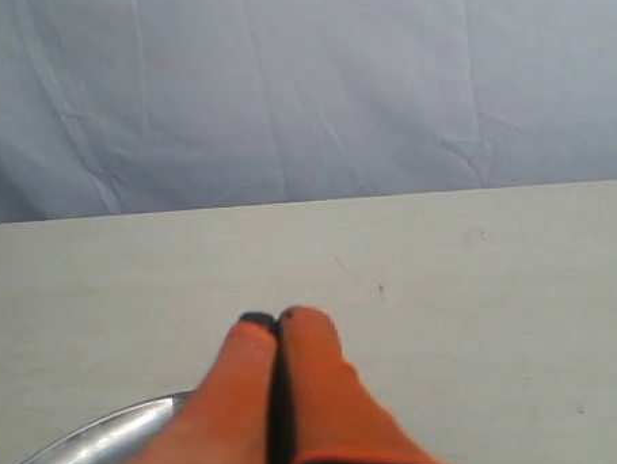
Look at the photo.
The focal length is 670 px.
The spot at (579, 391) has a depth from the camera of 41.6 centimetres.
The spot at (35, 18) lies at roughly 82.8 centimetres from the camera.
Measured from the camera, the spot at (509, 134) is 77.5 centimetres away.
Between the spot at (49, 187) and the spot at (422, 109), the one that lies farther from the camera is the spot at (49, 187).
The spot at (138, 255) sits 67.0 centimetres from the camera.
